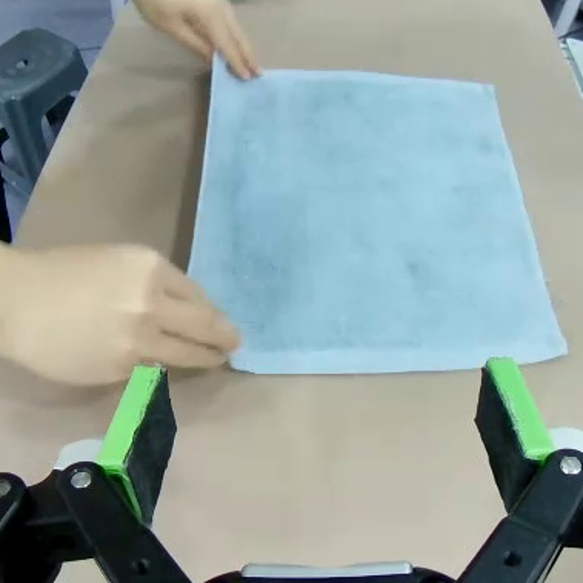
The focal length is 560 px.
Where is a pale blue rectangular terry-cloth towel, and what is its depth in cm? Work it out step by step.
Pixel: (365, 240)
Edges: (197, 217), (526, 217)
Size in the image = 526 − 197 = 329 px
Real size ≈ 30.9 cm
Distance = focal length × real size / size in the image = 560 × 30.9 / 329 = 52.6 cm
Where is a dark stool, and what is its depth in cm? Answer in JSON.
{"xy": [37, 68], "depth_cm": 127.1}
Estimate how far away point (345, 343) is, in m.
0.425
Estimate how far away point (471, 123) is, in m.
0.588
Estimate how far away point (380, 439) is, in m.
0.383
